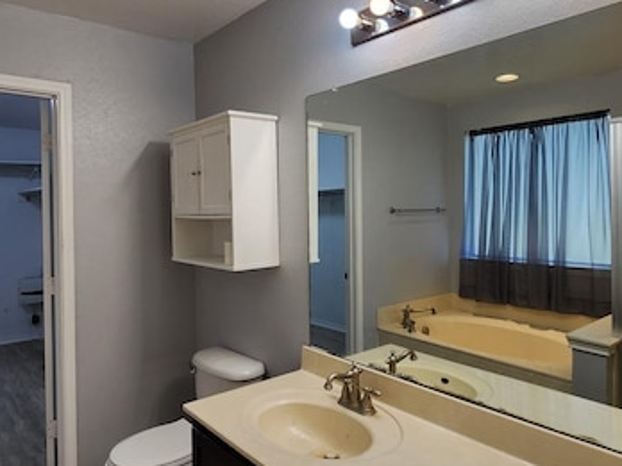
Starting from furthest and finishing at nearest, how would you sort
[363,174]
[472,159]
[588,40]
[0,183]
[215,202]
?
[0,183] → [215,202] → [363,174] → [472,159] → [588,40]

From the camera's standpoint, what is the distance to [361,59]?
6.06 ft

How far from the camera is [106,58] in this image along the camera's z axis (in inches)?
97.8

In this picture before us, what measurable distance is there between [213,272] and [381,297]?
3.89 ft

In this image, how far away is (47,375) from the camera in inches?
99.0

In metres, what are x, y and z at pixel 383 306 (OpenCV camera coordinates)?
(0.27, 0.27, 1.82)

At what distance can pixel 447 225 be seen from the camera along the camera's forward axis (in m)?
1.61

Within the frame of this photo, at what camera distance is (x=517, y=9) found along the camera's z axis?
139cm

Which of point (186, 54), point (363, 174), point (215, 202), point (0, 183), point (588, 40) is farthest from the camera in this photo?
point (0, 183)

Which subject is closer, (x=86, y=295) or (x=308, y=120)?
(x=308, y=120)

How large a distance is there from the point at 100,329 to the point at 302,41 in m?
1.72

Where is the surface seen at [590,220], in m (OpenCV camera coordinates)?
(0.73, -0.03, 1.29)

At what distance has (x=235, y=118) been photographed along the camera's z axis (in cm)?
211

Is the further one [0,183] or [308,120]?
[0,183]

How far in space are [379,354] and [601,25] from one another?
1.23 m

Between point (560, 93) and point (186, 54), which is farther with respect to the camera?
point (186, 54)

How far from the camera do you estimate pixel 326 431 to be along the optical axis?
66.5 inches

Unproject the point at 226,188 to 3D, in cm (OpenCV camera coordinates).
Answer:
(-37, -20, 215)

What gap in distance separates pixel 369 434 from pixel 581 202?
2.98ft

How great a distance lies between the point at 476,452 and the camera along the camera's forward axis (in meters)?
1.37

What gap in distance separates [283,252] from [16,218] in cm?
441

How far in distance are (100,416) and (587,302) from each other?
7.52 ft

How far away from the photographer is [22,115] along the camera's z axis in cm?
435
